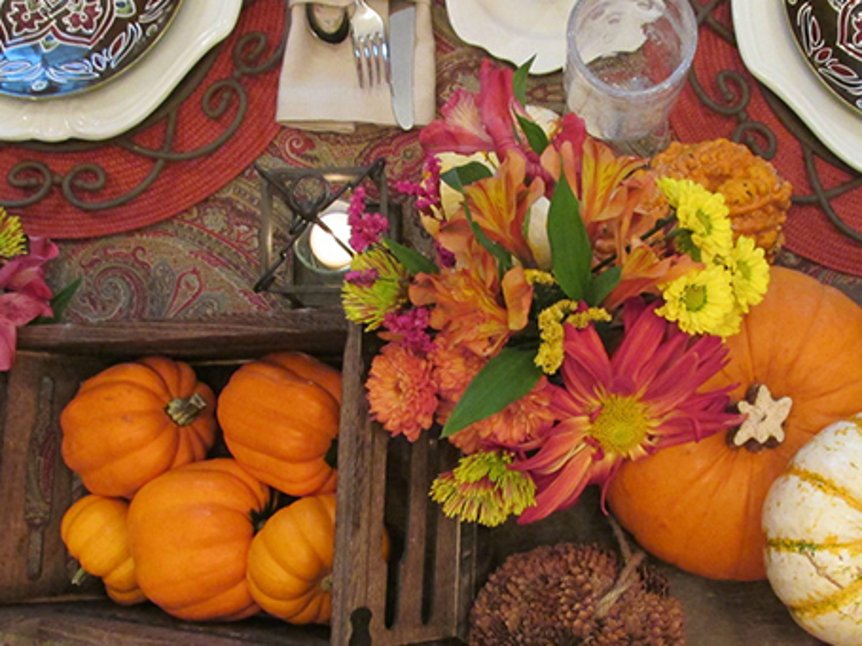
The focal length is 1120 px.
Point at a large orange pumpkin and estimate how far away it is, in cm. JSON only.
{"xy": [739, 476], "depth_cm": 69.9}
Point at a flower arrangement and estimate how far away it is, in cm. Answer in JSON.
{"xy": [556, 300], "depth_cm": 58.3}
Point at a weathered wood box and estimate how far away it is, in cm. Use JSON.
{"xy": [48, 489], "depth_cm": 80.5}
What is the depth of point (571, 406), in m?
0.596
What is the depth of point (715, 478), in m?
0.698
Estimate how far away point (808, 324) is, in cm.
70.8
